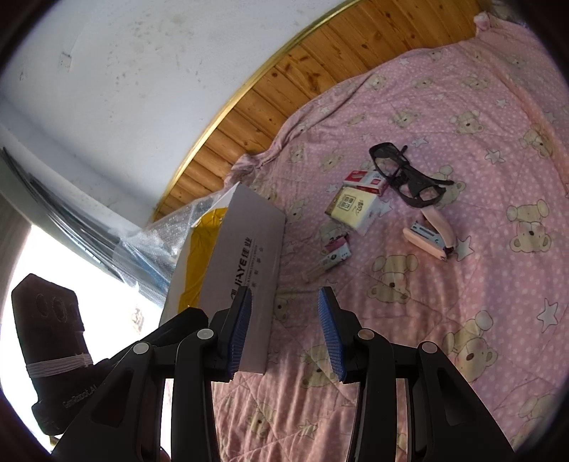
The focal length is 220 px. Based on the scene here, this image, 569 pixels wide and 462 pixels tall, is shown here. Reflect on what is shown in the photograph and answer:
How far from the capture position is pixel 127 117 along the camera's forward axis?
581mm

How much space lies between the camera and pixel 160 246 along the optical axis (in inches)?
37.00

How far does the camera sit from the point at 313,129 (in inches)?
20.89

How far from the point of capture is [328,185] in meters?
0.390

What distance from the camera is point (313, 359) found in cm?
23.4

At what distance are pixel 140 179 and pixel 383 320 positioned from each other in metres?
1.081

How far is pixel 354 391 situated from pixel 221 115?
28.27 inches

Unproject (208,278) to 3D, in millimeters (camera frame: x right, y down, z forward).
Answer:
(-99, 57, 279)

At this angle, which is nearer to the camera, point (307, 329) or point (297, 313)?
point (307, 329)

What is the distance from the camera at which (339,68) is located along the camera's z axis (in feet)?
1.393

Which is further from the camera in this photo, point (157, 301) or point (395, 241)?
point (157, 301)

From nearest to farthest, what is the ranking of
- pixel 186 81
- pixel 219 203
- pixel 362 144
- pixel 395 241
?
pixel 395 241 < pixel 362 144 < pixel 219 203 < pixel 186 81

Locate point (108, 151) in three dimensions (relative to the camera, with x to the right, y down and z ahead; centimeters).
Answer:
(-79.8, -38.5, 71.5)

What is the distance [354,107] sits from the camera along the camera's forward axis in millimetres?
427

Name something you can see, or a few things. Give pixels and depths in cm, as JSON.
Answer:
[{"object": "cardboard box", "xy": [245, 263], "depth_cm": 33.0}]

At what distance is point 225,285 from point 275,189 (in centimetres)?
30.4

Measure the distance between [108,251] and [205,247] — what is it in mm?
891

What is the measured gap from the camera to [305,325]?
273 mm
